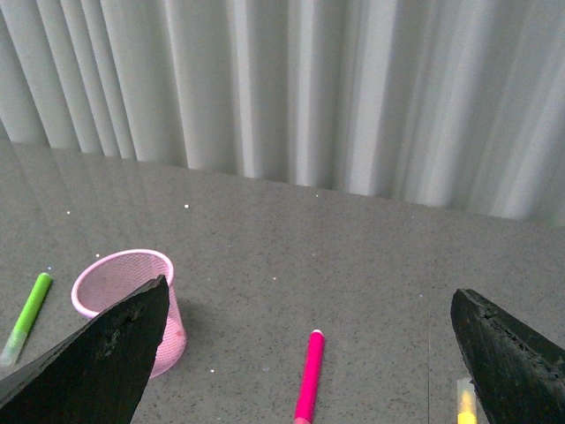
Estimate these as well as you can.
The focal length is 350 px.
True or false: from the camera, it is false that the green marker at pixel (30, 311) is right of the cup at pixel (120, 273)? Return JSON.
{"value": "true"}

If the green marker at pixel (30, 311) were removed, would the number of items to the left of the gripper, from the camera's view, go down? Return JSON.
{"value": "yes"}

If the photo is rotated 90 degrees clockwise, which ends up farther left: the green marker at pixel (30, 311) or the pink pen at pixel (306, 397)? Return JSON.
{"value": "the pink pen"}

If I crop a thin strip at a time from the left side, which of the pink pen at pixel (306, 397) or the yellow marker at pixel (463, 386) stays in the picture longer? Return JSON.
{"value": "the yellow marker"}

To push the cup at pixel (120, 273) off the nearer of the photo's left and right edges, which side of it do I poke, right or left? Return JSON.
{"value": "right"}

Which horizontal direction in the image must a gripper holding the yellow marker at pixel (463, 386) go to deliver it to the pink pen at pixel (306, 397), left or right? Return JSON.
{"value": "left"}

